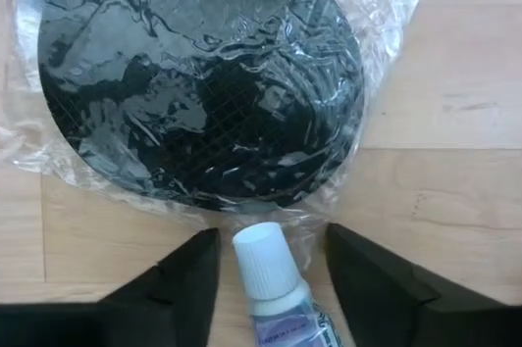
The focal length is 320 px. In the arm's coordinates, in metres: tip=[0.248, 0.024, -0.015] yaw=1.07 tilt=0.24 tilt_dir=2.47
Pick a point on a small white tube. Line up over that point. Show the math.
Small white tube: at (270, 284)
Going straight down, the gripper lands at: (270, 235)
Offset right in the image ≈ -0.004 m
Offset up in the image ≈ -0.008 m
Image right, in the arm's axes = (cos(yaw), sin(yaw)) = (cos(1.07), sin(1.07)) = (0.480, 0.877)
Image up, in the arm's axes = (-sin(yaw), cos(yaw)) = (-0.877, 0.480)
Move = offset right × image right + offset up × image up = -0.004 × (0.480, 0.877) + (-0.008) × (-0.877, 0.480) = (0.005, -0.007) m
New position = tip + move = (0.248, 0.024) + (0.005, -0.007) = (0.253, 0.017) m
Length of the move = √(0.005² + (-0.007)²) = 0.009 m
Lined up already (within 0.02 m)? 0.009 < 0.02, so yes
